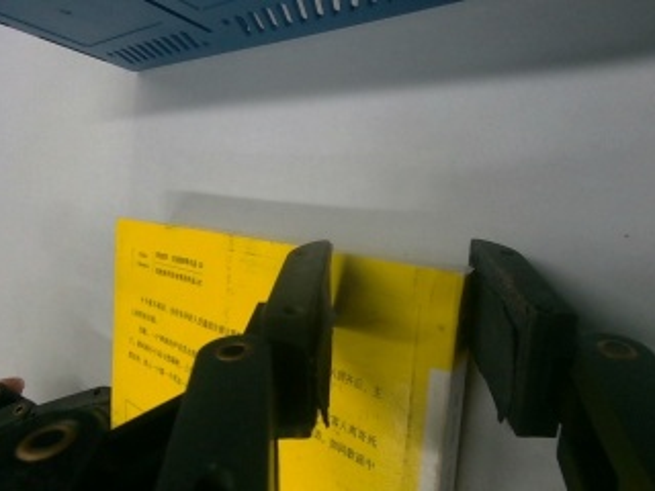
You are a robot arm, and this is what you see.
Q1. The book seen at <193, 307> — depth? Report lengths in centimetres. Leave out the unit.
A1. 14.6

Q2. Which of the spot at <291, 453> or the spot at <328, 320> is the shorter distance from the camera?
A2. spot at <328, 320>

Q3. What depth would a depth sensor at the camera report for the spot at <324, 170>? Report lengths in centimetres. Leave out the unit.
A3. 14.2

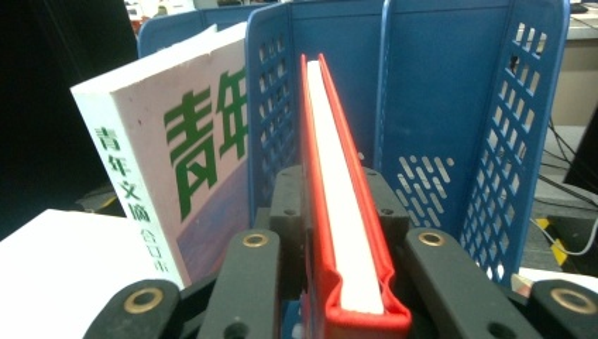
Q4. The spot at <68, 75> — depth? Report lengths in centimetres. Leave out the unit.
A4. 124.3

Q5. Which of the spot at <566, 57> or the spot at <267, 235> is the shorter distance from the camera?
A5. spot at <267, 235>

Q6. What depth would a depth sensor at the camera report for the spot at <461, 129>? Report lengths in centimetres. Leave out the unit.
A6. 26.3

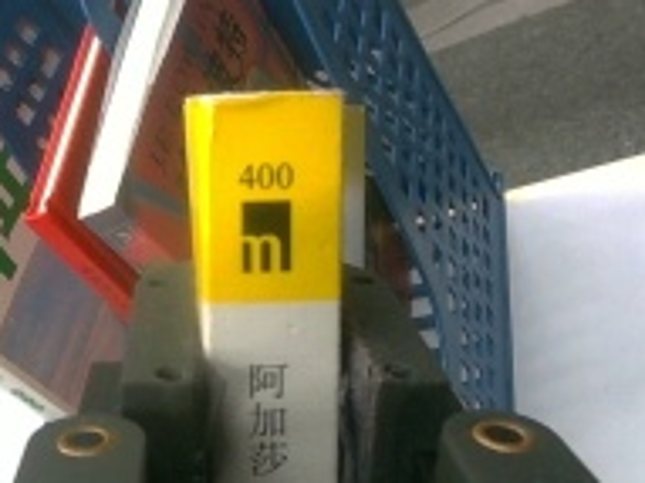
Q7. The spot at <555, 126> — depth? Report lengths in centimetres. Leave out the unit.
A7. 141.0

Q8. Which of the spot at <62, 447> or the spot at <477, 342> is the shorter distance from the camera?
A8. spot at <62, 447>

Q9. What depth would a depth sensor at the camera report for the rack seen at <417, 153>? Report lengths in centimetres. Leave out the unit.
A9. 35.3

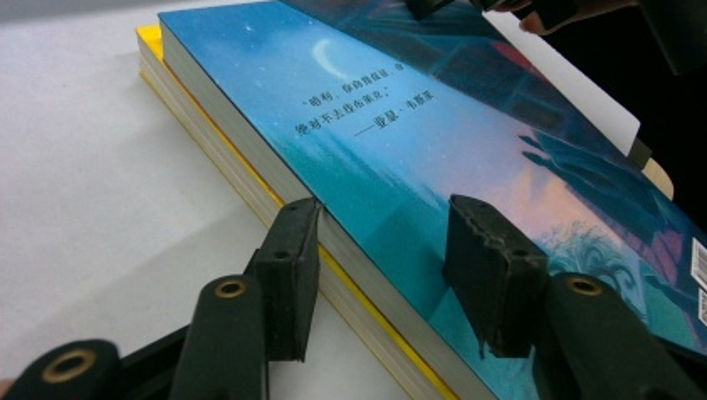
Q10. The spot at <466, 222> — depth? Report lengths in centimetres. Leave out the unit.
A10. 8.4

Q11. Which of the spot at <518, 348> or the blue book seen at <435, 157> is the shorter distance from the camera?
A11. spot at <518, 348>

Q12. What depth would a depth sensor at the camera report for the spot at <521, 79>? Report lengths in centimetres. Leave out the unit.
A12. 20.5

